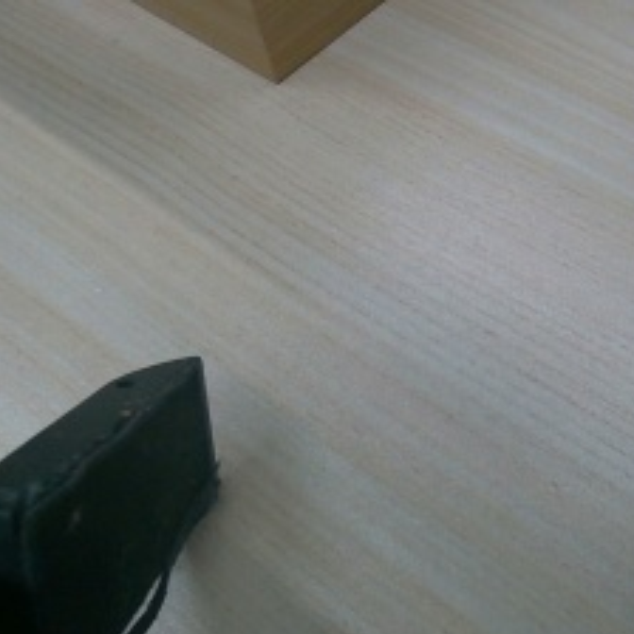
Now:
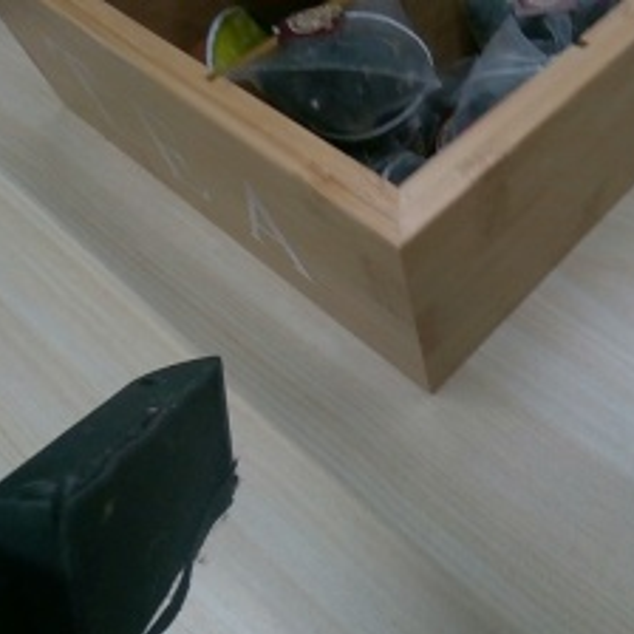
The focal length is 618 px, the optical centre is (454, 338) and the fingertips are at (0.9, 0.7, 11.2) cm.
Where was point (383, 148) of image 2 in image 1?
out of view
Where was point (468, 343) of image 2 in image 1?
[329, 31]
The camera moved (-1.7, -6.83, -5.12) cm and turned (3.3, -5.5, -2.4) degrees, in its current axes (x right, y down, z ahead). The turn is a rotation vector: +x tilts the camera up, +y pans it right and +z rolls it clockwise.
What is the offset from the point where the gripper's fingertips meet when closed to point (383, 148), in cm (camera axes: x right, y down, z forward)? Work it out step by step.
Match in image 1: out of view, so can't triangulate
Depth by eye ≈ 18.3 cm
Right of the camera = (x - centre x) · depth / focal length = (383 - 454) · 18.3 / 618 = -2.1 cm
Down from the camera = (y - centre y) · depth / focal length = (148 - 338) · 18.3 / 618 = -5.6 cm
From the fingertips = (right, down, depth) - fingertips = (-2.1, -5.6, 18.3) - (0.9, 0.7, 11.2) = (-3.0, -6.3, 7.1) cm
Between the fingers? no
